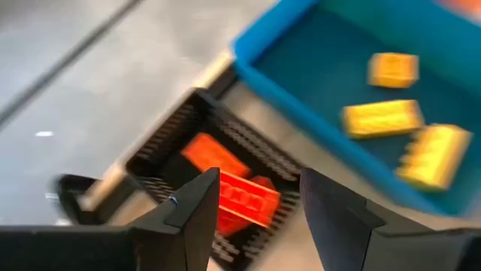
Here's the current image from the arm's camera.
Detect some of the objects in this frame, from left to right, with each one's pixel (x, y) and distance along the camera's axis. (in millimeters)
black plastic basket: [160, 168]; 279 mm
red toy brick: [204, 152]; 264 mm
red toy brick: [228, 223]; 237 mm
red toy brick: [249, 200]; 222 mm
blue plastic bin: [308, 59]; 311 mm
yellow toy brick: [390, 70]; 272 mm
yellow toy brick: [394, 117]; 254 mm
yellow toy brick: [431, 162]; 230 mm

